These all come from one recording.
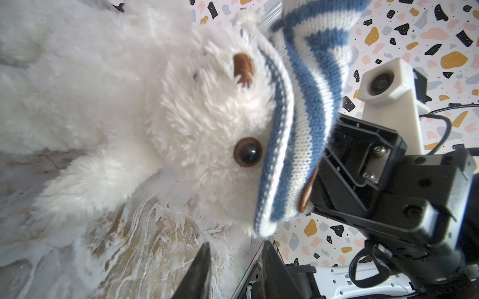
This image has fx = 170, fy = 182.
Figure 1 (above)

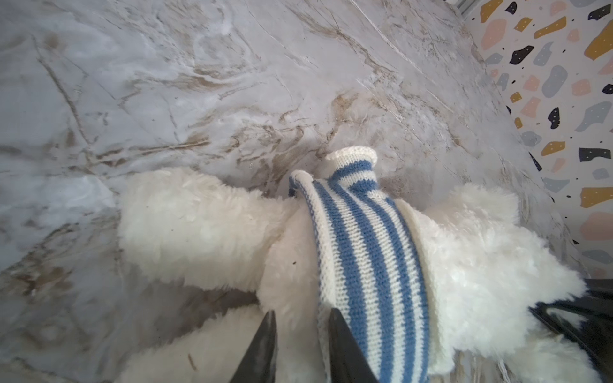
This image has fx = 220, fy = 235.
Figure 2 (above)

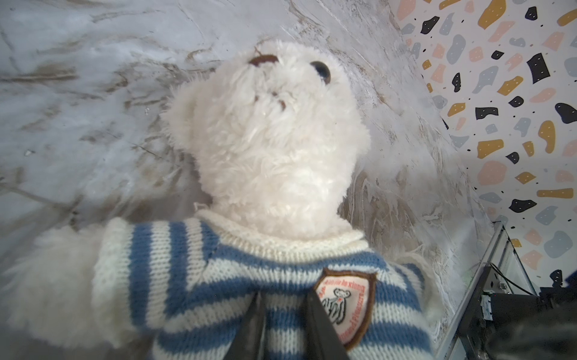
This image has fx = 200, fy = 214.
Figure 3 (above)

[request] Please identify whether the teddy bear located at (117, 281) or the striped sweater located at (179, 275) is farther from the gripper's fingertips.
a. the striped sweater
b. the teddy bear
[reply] b
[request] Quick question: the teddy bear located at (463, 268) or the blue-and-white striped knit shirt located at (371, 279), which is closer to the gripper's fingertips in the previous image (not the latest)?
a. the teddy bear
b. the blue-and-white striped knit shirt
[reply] b
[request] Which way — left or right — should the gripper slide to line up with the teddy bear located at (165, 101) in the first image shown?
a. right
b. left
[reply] b
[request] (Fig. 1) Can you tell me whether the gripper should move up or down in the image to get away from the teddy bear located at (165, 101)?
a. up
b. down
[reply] b
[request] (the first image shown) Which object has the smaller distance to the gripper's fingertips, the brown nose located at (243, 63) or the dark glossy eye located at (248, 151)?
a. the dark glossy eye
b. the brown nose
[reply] a
